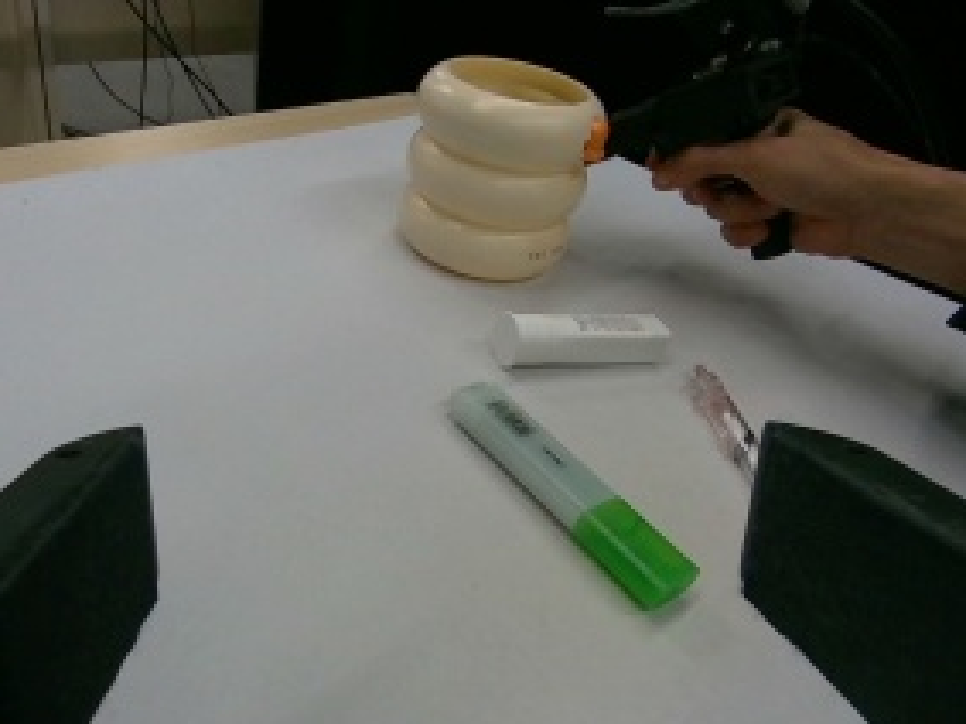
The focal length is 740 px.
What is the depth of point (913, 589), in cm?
7.3
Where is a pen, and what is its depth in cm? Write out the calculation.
Pixel: (605, 524)
Opposite edges: (469, 387), (679, 597)
Size in pixels = √((679 − 469)² + (597 − 387)²) = 297 px
Physical size ≈ 11.8 cm
Distance from the camera = focal length × physical size ÷ size in pixels = 740 × 11.8 ÷ 297 = 29.4 cm
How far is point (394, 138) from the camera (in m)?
0.587
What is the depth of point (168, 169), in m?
0.477
